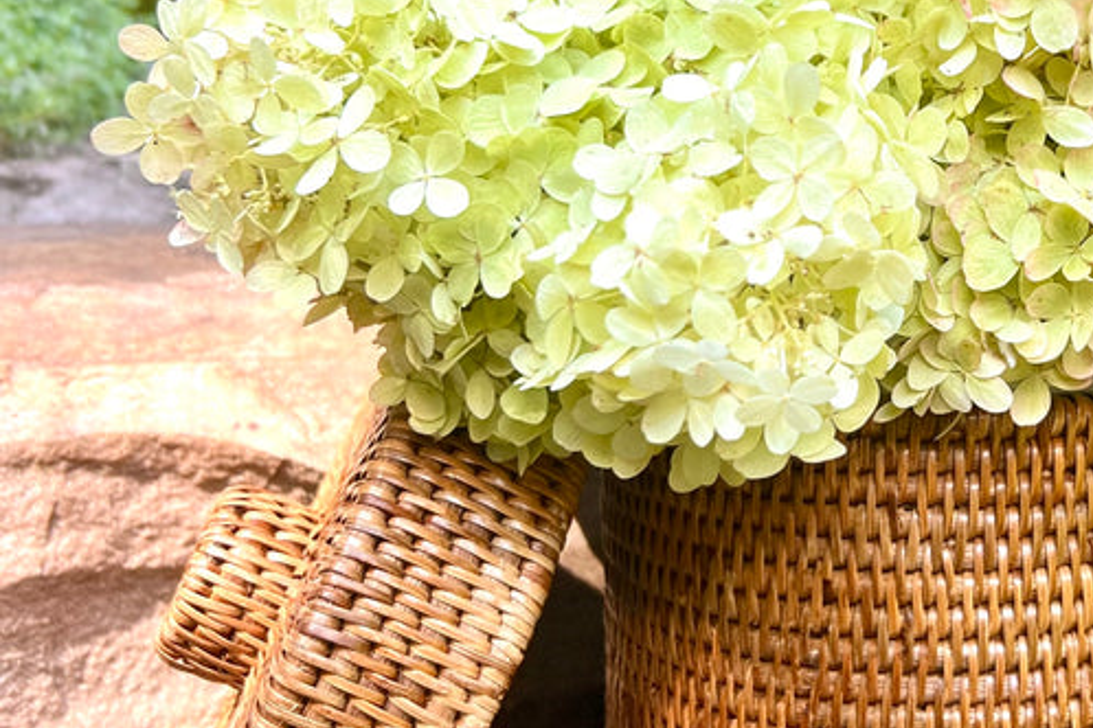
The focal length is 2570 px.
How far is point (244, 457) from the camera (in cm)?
95.8
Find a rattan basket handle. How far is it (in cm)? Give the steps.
Position in the image: (235, 584)
Endpoints: (189, 672), (282, 496)
Size in pixels = √((282 − 189)² + (672 − 496)²) = 199 px
Real size ≈ 6.5 cm
Distance from the camera = focal length × real size / size in pixels = 2570 × 6.5 / 199 = 83.9 cm
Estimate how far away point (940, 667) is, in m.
0.775
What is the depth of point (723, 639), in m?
0.793
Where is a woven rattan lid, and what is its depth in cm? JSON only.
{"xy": [341, 702], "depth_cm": 74.6}
